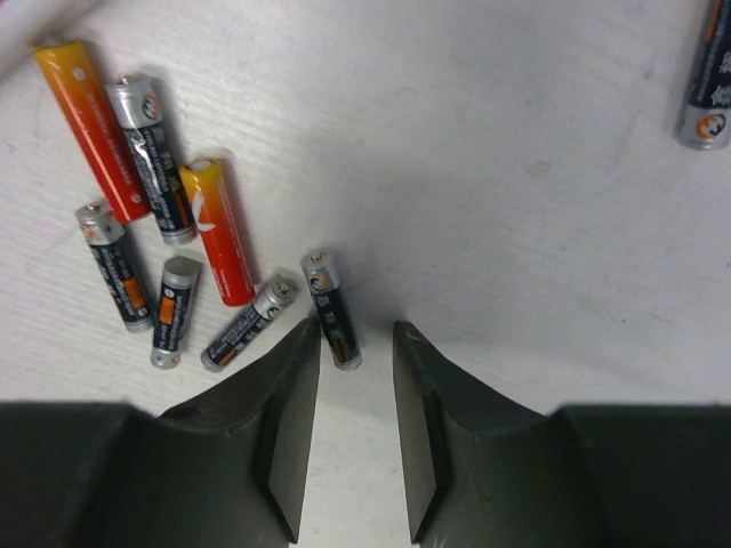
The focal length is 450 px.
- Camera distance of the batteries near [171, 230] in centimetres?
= 12.0
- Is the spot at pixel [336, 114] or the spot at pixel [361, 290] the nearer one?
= spot at pixel [336, 114]
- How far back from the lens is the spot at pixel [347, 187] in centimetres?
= 12.1
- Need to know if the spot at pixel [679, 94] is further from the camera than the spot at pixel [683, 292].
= No.
